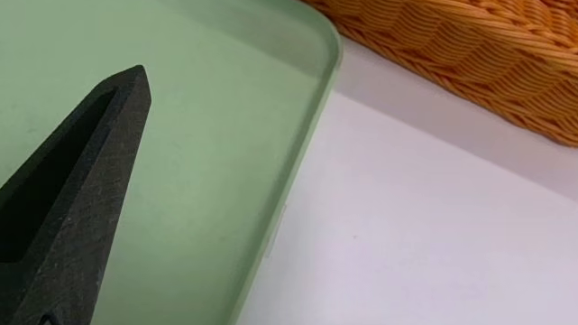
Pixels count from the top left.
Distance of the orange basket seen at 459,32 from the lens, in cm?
~31.2 centimetres
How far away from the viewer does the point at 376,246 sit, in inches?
~11.8 inches
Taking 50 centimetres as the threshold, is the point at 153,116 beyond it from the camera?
no
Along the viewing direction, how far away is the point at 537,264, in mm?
~321 millimetres
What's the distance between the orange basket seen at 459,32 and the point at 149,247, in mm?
~194 millimetres
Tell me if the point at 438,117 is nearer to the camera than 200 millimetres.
no
